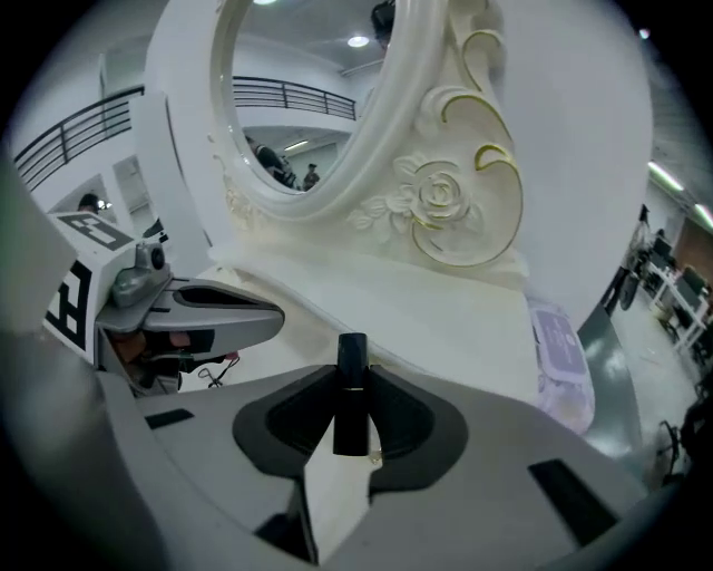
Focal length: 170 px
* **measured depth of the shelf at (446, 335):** 13.6 centimeters.
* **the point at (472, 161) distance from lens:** 11.7 centimeters.
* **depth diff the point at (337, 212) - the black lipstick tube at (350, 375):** 13.0 centimeters.
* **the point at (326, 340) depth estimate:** 25.3 centimeters.
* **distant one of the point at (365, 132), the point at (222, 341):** The point at (365, 132).
